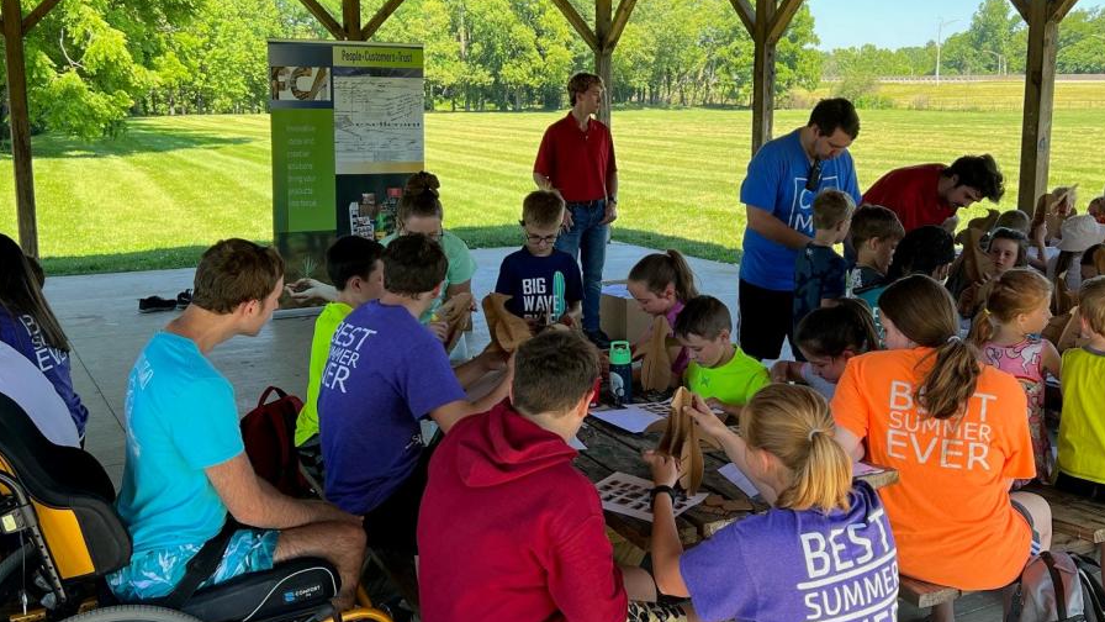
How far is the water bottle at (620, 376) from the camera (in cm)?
374.2
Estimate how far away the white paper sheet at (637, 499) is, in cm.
289.3
